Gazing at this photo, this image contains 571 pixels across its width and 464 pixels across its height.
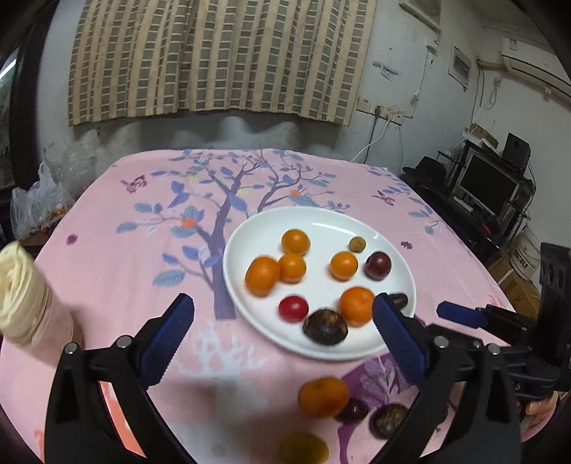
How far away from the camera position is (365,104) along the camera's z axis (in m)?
0.973

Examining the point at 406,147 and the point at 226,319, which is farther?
the point at 406,147

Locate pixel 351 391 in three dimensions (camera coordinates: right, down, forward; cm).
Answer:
(7.0, 15.7, 17.3)

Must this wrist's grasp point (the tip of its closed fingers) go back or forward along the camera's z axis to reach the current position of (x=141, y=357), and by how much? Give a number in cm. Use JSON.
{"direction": "back", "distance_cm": 7.3}

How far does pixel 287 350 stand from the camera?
0.201m

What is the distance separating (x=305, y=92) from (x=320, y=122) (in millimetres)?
248

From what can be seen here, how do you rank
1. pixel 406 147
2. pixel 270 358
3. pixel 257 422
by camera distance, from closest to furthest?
pixel 257 422 < pixel 270 358 < pixel 406 147

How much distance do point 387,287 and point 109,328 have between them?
0.360 metres

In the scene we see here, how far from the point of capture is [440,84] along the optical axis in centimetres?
89.1

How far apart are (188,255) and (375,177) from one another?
23.38 inches

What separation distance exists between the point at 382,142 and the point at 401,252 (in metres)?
1.017

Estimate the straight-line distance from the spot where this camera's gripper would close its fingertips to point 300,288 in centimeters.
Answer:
14.1

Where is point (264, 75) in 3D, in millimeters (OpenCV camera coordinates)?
(-76, -663, 738)

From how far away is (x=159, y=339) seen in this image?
7.0 cm

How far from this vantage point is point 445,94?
930mm

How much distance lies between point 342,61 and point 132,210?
100.2cm

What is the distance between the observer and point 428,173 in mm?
1044

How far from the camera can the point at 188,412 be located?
0.133 meters

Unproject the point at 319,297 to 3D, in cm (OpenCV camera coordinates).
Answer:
(4.5, 7.6, 26.1)

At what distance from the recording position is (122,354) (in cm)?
5.4

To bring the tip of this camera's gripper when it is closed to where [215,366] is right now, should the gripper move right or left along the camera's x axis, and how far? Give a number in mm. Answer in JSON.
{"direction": "left", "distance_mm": 64}

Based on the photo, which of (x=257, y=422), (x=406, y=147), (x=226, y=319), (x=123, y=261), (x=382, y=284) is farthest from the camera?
(x=406, y=147)

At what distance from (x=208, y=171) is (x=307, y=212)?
0.257 m

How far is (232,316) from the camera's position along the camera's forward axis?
0.732ft

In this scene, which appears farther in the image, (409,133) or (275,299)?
(409,133)

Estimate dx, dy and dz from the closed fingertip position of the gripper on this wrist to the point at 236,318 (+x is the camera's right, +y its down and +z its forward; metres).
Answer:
(-0.049, 0.055, 0.092)

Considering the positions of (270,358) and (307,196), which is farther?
(307,196)
